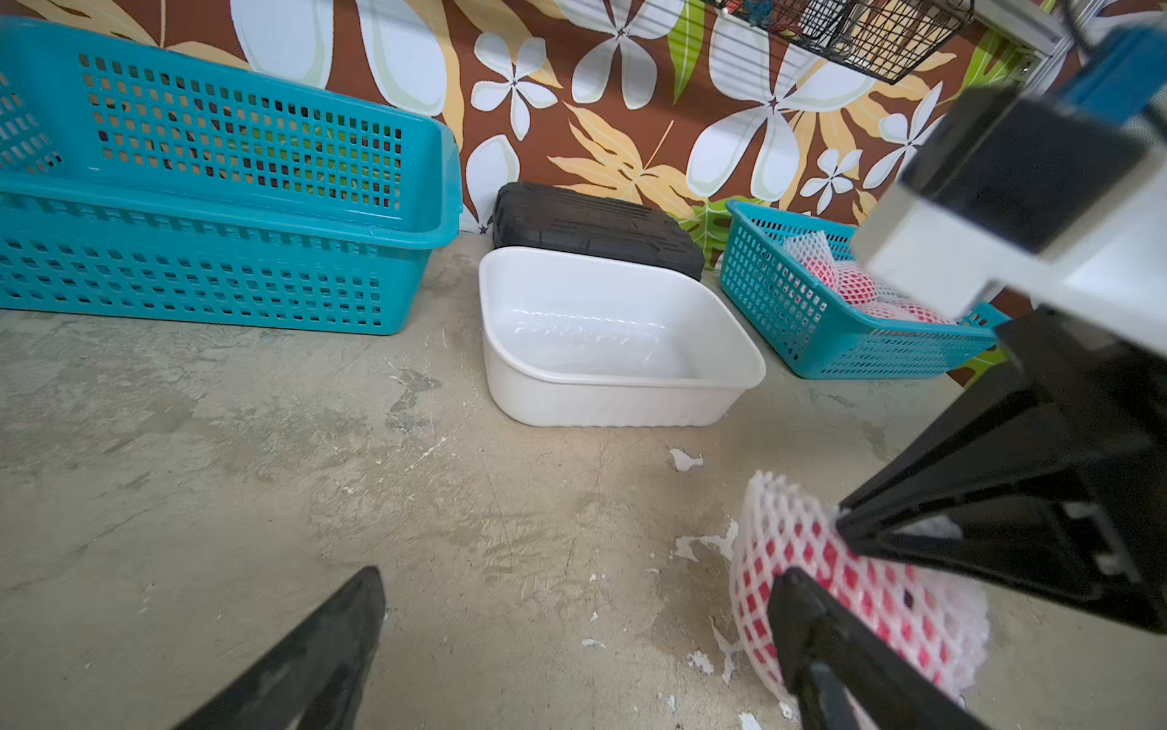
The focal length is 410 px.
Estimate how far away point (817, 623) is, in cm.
8.0
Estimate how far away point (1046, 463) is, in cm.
11.0
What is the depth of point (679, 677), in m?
0.22
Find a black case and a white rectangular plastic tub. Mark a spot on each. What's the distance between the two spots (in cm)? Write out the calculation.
Black case: at (544, 216), depth ~ 43.6 cm
White rectangular plastic tub: at (613, 343), depth ~ 42.2 cm
Offset across the image ~ 14.6 cm
Depth offset = 43.6 - 42.2 = 1.4 cm
Total distance = sqrt(offset across the image**2 + depth offset**2) = sqrt(14.6**2 + 1.4**2) = 14.7 cm
